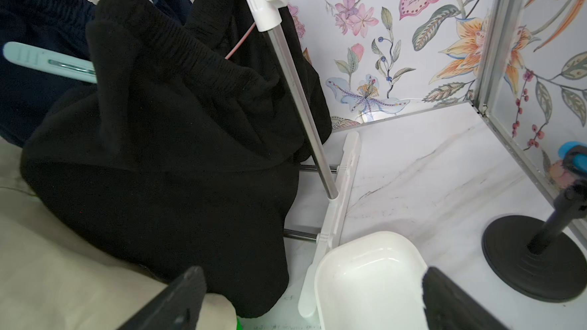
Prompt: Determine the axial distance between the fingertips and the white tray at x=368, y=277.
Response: 18.9 centimeters

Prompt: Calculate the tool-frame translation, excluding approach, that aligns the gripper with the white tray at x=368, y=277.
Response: right: 9.5 centimeters, then down: 25.5 centimeters

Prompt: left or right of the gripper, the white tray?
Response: right

